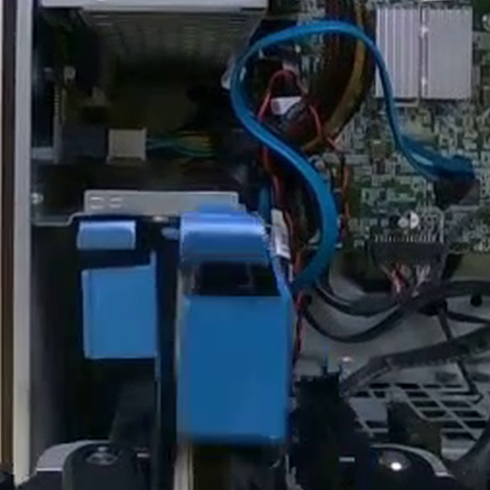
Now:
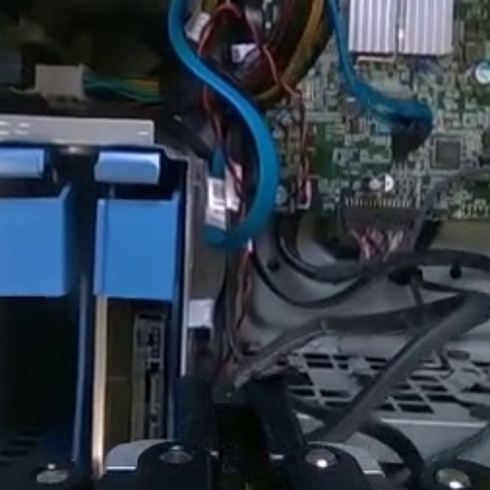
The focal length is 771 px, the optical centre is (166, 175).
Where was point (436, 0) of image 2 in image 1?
[456, 49]
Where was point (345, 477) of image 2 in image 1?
on the gripper
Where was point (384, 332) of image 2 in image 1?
[412, 359]
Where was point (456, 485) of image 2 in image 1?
on the gripper
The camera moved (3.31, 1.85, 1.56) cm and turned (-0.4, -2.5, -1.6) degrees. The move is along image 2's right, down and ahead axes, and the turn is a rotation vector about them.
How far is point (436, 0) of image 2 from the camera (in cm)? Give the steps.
In image 1: (456, 49)
Lens distortion: small
With the camera's turn undone = (456, 49) rotated by (0.4, 2.5, 1.6) degrees = (499, 50)
Disparity in x = 499 − 436 = 63 px
Pixels from centre = 499 − 166 = 333 px
Depth = (focal length × move right − pixels from centre × move ahead) / disparity = (771 × 3.31 − 333 × 1.56) / 63 = (2552.01 − 519.48) / 63 = 2032.53 / 63 = 32.3 cm
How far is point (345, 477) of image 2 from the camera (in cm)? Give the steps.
In image 1: it moves with the camera, so can't triangulate
Depth by eye ≈ 9.9 cm
